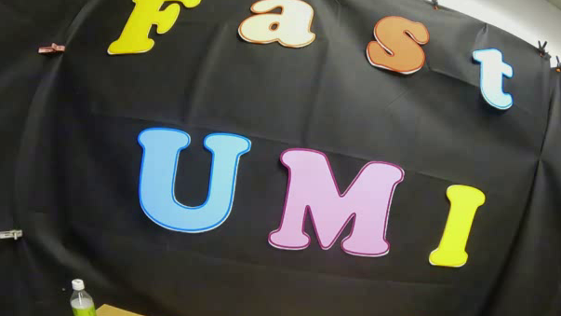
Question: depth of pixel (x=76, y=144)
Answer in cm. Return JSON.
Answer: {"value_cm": 91.3}

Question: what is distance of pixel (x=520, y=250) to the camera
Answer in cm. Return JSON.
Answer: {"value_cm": 76.3}

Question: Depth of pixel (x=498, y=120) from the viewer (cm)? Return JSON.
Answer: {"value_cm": 79.5}

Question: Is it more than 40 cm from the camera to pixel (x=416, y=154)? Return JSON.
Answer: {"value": true}

